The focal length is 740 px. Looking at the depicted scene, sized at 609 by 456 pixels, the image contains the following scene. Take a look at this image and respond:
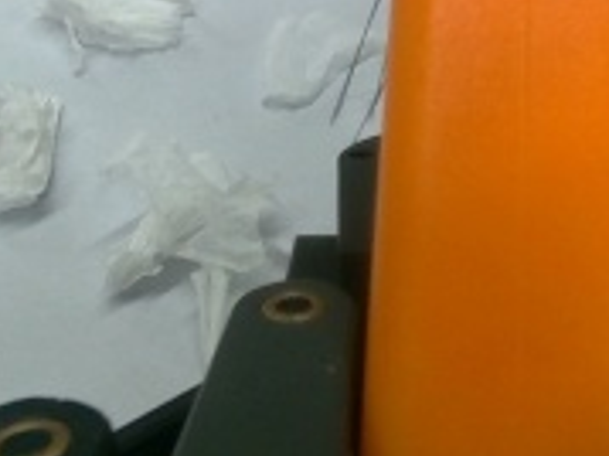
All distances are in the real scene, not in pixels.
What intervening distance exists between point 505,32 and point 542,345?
33mm

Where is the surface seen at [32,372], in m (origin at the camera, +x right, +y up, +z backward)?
(-0.064, -0.035, -0.186)

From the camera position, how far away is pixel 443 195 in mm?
71

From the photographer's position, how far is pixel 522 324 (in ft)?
0.215

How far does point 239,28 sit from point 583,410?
24.3 centimetres

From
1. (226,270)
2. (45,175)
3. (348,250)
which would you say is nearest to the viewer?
(348,250)

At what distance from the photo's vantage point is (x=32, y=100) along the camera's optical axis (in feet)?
0.810

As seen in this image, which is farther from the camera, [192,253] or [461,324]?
[192,253]

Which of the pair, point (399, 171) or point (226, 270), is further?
point (226, 270)

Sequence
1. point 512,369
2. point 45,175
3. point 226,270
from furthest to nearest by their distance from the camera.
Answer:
point 45,175 > point 226,270 > point 512,369

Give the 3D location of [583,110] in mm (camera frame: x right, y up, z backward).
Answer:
(28, 12, -72)

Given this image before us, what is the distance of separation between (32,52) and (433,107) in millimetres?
222

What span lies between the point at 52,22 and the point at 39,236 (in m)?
0.099

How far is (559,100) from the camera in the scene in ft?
0.237

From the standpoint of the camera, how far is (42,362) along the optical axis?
0.188 m

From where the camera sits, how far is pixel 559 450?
0.202 feet

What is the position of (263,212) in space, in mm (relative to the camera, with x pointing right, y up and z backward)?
(-11, 4, -213)

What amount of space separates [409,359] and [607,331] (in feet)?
0.060

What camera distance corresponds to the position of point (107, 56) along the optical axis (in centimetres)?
26.6

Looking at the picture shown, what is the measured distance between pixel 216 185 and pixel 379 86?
83 millimetres

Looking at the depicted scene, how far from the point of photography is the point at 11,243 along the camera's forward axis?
21.2 centimetres

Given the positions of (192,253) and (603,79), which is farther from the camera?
(192,253)

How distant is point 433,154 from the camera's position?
0.072 meters
